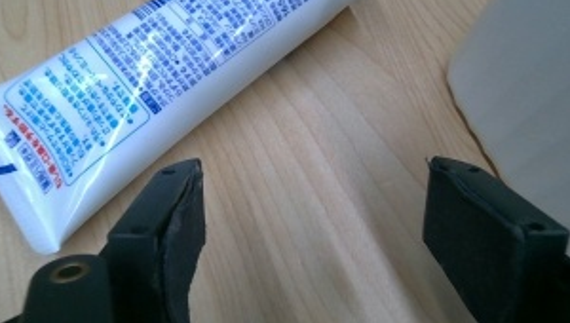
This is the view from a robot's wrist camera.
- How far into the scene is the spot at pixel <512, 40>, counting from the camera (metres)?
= 0.128
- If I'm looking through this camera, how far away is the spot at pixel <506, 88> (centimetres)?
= 13.7
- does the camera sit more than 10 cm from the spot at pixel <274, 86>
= Yes.
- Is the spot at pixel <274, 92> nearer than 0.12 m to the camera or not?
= No.
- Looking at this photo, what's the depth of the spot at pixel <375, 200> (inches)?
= 5.7
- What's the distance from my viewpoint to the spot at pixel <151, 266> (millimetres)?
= 66
